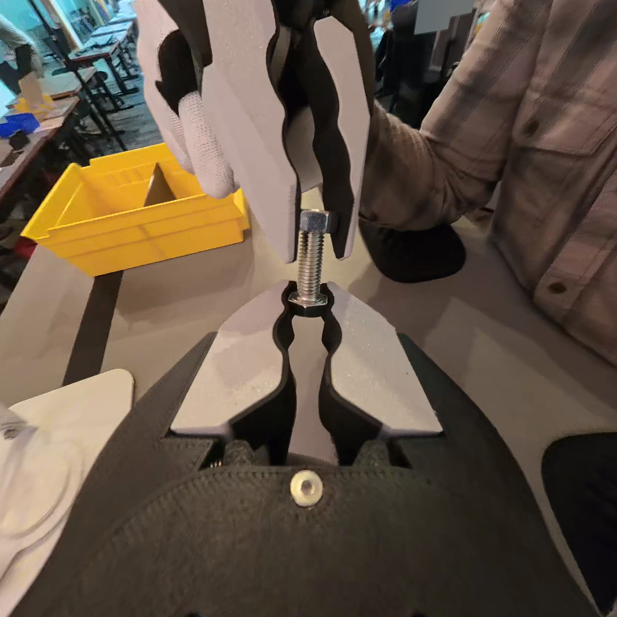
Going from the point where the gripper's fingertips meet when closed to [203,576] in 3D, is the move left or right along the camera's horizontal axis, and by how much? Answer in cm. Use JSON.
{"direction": "left", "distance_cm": 1.6}

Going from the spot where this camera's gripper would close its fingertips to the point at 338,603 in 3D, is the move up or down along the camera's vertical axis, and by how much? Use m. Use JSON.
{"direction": "down", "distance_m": 0.053}

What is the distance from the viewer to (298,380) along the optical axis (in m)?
0.296

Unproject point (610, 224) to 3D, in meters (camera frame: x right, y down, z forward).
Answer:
(0.253, -0.071, 0.217)

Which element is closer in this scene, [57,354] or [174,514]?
[174,514]

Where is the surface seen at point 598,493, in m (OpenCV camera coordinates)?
(0.225, 0.143, 0.201)

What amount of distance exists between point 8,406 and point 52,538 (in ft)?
0.608

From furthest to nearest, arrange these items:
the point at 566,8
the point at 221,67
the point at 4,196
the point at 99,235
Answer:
1. the point at 4,196
2. the point at 99,235
3. the point at 566,8
4. the point at 221,67

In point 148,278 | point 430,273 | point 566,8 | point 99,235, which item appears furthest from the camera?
point 148,278

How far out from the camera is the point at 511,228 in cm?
32.0

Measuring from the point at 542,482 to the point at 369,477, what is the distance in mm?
279

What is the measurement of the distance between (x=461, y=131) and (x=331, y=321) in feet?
1.045

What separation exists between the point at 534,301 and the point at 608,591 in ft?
0.782

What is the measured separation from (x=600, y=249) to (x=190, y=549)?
34.4 centimetres

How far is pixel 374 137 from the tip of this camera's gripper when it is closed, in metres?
0.192

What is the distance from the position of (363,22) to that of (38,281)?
60.5 centimetres

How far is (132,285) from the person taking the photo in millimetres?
419

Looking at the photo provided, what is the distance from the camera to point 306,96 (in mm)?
118

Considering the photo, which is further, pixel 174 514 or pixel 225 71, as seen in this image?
pixel 225 71

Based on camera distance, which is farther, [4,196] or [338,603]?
[4,196]

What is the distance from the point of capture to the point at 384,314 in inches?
13.15

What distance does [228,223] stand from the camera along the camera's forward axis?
411 millimetres

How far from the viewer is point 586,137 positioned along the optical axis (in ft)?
0.692

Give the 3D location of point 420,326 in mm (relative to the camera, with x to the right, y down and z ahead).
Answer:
(137, 23, 318)

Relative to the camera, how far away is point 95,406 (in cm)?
30.2

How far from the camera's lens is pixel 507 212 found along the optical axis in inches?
12.47

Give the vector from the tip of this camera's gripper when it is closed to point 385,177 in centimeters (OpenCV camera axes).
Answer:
(8.3, -13.0, 13.6)
